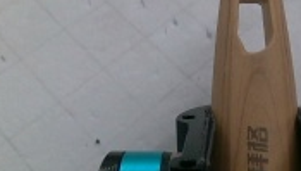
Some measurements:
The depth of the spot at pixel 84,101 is 5 inches.
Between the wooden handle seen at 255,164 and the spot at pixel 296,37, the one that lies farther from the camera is the spot at pixel 296,37.
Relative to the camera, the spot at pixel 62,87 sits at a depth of 6 inches.
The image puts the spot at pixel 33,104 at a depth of 5 inches.
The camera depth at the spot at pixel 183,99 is 5 inches.
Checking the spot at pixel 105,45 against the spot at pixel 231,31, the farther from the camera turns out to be the spot at pixel 105,45.
